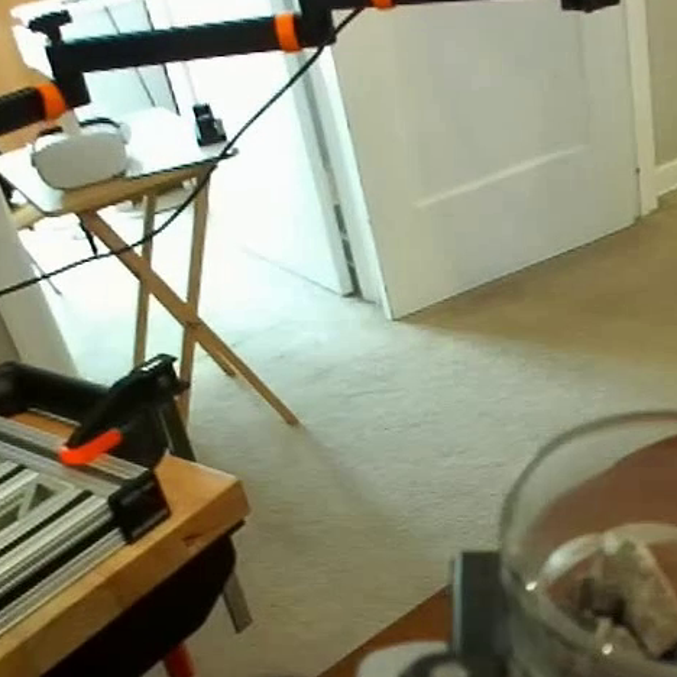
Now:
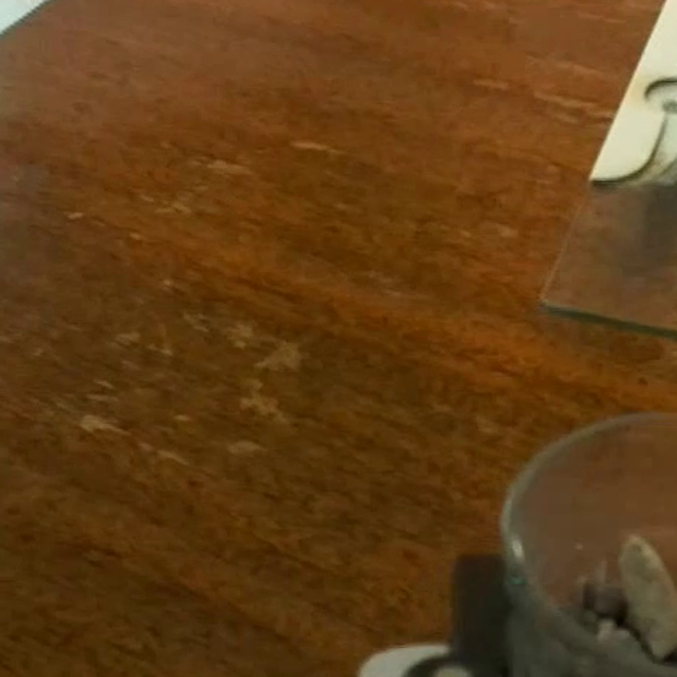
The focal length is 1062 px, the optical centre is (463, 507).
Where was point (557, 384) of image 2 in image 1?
out of view
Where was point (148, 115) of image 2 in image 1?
hidden
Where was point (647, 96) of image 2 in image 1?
out of view
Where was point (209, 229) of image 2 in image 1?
out of view
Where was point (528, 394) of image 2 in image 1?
out of view
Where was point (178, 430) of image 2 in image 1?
out of view
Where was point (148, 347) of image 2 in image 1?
out of view
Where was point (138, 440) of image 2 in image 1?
out of view
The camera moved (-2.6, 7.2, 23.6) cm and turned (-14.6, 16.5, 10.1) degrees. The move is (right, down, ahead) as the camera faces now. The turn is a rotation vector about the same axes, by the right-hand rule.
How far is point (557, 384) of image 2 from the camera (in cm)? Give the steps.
Match in image 1: out of view, so can't triangulate
Depth ~ 26.0 cm
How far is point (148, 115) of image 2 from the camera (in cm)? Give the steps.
Match in image 1: hidden, so can't triangulate
Depth ~ 35.4 cm
